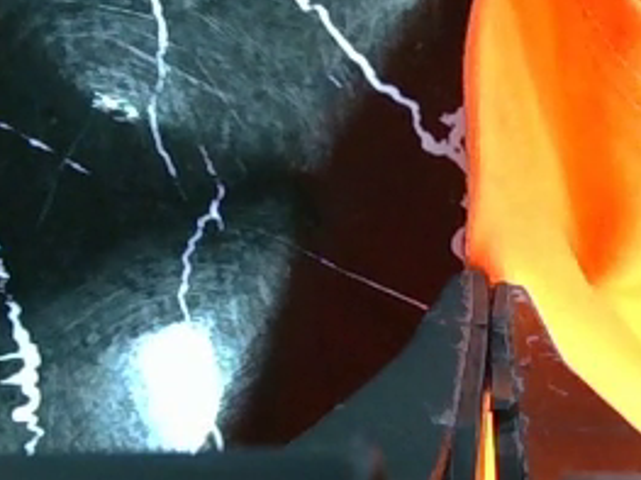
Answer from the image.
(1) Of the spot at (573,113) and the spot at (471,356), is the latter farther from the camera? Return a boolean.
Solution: False
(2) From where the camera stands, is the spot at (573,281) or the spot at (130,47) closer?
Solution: The spot at (130,47).
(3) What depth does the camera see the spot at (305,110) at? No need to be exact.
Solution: Estimated at 166 millimeters.
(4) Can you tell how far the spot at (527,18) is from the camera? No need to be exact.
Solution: The camera is 170 millimeters from the spot at (527,18).
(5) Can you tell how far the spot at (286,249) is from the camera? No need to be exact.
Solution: Approximately 172 millimeters.
